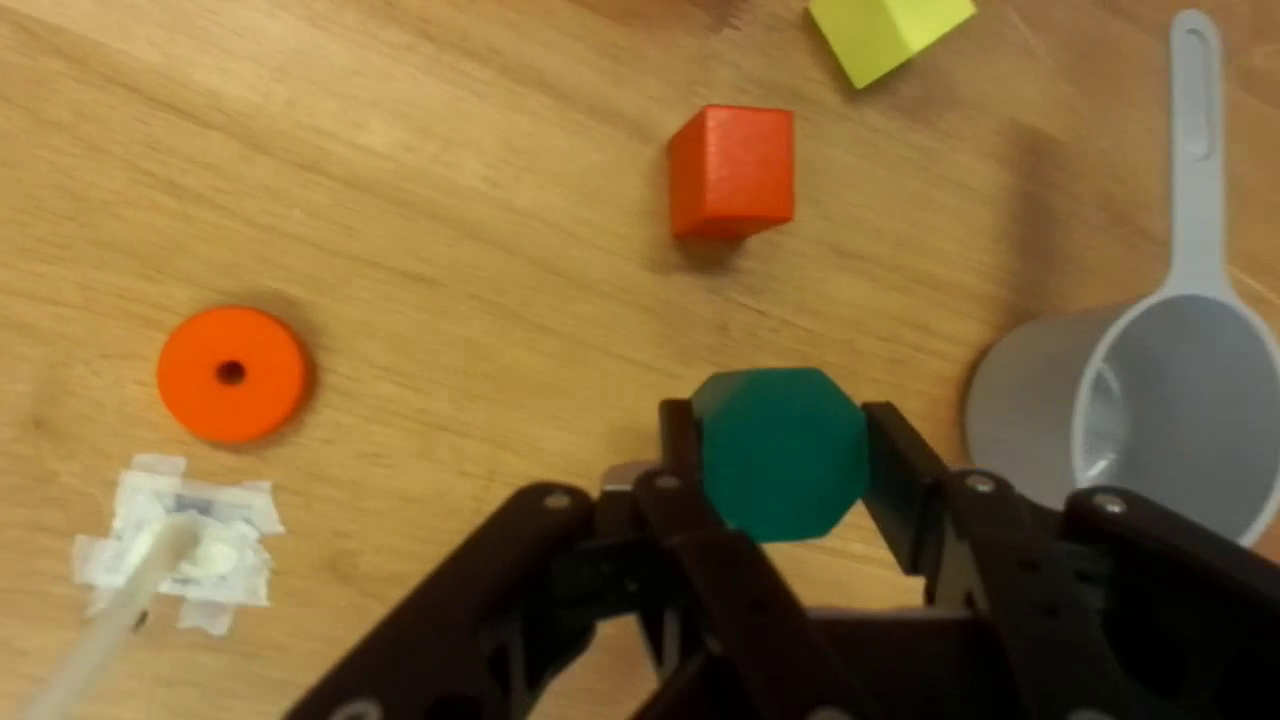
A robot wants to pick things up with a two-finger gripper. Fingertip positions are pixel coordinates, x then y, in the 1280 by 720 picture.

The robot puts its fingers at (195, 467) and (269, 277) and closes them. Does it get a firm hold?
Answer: Yes

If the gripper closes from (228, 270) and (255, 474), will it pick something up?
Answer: Yes

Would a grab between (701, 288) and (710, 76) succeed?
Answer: Yes

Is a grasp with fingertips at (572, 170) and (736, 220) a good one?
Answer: No

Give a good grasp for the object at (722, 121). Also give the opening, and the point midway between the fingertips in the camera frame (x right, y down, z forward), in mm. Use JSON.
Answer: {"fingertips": [[710, 300], [718, 66]], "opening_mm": 74, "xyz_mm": [22, -57, 233]}

